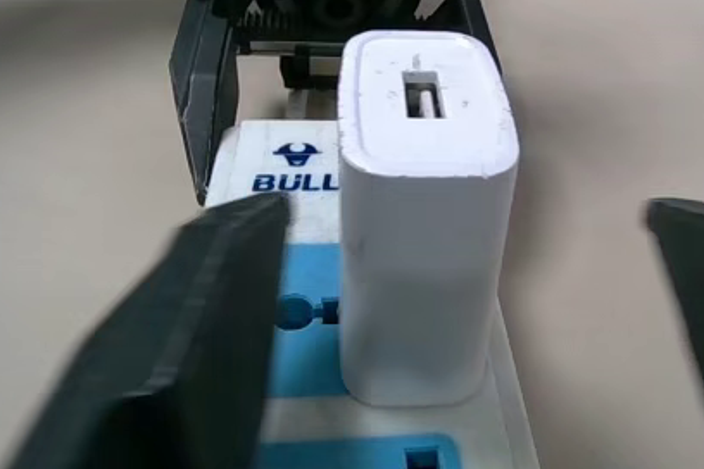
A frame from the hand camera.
Width across the white charger, please. Give it in meters. The physical width of the white charger comes out to 0.024 meters.
The white charger — real length? Give it in meters. The longest side of the white charger is approximately 0.064 meters.
Distance of the white charger from the lens? Give it in meters. From the lens, the white charger is about 0.095 meters away.
